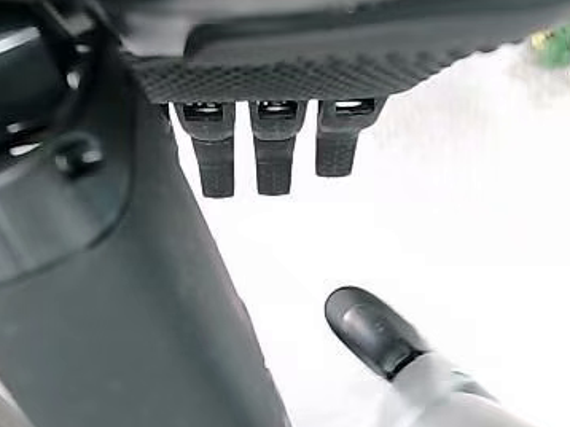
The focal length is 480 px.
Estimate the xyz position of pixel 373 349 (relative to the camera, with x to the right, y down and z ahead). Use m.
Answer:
(0.094, 0.149, 0.536)

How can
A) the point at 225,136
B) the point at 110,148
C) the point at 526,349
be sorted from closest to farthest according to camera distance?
the point at 110,148, the point at 225,136, the point at 526,349

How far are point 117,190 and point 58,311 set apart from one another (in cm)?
1.8

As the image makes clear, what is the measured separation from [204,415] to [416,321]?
506 mm

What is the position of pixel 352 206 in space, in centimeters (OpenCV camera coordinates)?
(7.5, -0.8, 57.0)

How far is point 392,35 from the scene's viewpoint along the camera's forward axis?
2.64 inches

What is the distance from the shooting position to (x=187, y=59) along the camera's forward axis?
7.0 centimetres

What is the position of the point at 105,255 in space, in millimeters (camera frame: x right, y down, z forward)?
(-24, 5, 61)

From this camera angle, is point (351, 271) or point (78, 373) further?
point (351, 271)

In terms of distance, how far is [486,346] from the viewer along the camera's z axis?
0.542 metres

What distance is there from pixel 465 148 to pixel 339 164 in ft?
1.439

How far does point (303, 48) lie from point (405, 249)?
1.670 ft

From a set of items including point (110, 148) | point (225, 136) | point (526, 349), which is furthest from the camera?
point (526, 349)

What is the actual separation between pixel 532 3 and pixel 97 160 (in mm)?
55

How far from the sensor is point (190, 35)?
64 mm

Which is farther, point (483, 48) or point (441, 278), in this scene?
point (441, 278)

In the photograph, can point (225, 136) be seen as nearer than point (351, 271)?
Yes

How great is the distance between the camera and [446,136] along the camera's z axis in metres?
0.560

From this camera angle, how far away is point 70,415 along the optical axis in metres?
0.069

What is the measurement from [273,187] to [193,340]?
101mm

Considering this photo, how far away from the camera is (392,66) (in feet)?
0.253

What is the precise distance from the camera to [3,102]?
5.7 cm

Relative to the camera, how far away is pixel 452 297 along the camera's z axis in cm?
54.9
